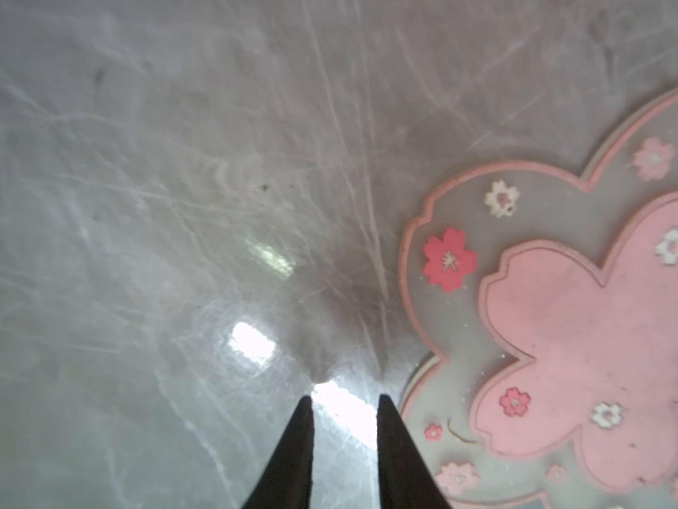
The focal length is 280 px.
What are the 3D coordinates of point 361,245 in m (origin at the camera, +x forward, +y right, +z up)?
(0.093, 0.007, 0.003)

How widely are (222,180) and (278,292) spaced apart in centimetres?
3.9

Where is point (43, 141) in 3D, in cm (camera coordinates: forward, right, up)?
(9.4, -9.5, 3.4)

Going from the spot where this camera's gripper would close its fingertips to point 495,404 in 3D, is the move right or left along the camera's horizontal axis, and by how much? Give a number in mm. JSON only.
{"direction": "right", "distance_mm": 53}

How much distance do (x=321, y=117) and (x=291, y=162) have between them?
0.051ft

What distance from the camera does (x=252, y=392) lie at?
11.0cm

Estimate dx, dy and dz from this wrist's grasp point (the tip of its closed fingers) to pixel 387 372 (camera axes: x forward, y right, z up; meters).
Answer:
(0.007, 0.015, 0.009)

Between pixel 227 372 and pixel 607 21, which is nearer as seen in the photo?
pixel 607 21

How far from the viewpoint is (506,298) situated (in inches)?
3.62

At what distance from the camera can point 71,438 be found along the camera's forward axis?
0.12m

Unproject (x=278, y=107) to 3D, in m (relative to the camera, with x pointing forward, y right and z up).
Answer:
(0.086, -0.018, 0.041)

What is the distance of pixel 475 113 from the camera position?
8.2 centimetres

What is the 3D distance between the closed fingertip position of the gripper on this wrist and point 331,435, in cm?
2.3

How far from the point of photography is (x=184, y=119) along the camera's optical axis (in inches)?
3.50

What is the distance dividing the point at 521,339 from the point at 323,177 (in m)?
0.08

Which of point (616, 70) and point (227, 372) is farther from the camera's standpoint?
point (227, 372)

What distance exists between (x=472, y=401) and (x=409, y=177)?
77mm

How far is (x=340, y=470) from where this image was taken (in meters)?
0.12

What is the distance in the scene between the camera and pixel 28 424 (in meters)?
0.12

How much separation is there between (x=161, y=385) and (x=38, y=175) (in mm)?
80

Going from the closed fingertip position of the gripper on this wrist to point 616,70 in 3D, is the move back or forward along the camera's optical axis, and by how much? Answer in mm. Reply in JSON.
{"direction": "back", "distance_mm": 20}

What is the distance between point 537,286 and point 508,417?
4.6 cm

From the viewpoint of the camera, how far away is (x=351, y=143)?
0.09 metres

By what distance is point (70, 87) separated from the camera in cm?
8.9

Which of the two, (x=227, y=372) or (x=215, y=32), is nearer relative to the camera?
(x=215, y=32)
